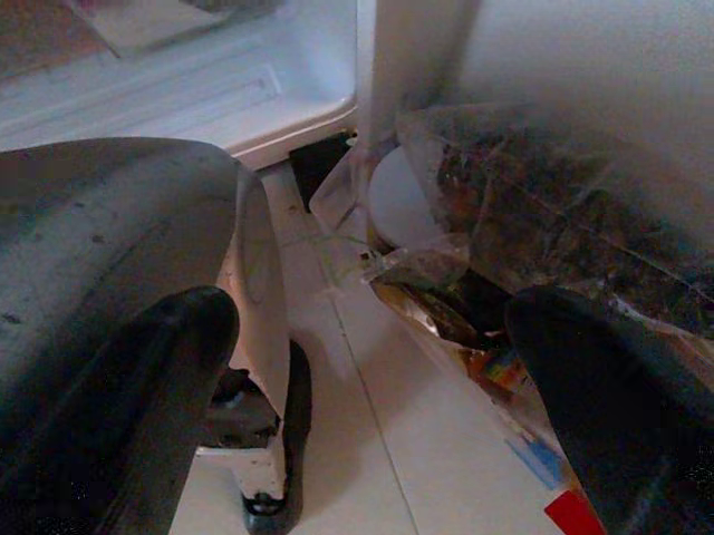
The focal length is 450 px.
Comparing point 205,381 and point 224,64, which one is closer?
point 205,381

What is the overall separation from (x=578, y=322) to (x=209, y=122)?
40.0cm

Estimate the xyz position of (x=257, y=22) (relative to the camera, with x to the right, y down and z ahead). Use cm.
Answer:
(-8.9, -21.2, 40.0)

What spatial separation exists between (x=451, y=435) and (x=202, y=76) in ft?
1.453

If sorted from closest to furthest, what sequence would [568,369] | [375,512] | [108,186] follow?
[568,369]
[108,186]
[375,512]

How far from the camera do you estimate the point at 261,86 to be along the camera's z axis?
1.310 ft

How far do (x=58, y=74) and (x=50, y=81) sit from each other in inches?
0.40

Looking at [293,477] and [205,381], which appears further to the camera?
[293,477]

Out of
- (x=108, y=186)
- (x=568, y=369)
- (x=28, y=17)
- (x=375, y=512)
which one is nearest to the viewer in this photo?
(x=568, y=369)

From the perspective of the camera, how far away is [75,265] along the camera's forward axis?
89 millimetres

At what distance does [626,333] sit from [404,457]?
0.478 m

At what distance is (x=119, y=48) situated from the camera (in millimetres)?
406

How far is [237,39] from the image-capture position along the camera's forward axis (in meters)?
0.401

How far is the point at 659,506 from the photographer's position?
6.2cm

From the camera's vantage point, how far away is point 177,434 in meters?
0.074

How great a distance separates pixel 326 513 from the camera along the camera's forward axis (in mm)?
495

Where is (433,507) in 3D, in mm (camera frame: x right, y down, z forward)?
(83, 269, 491)

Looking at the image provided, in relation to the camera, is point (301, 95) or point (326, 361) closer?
point (301, 95)

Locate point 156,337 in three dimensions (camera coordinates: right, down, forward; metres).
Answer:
(-0.032, 0.012, 0.071)

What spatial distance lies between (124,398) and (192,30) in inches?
16.76

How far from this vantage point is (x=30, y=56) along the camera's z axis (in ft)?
1.334

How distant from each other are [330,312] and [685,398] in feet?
1.564

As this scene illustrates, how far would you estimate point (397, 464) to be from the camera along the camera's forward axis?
50.3 cm
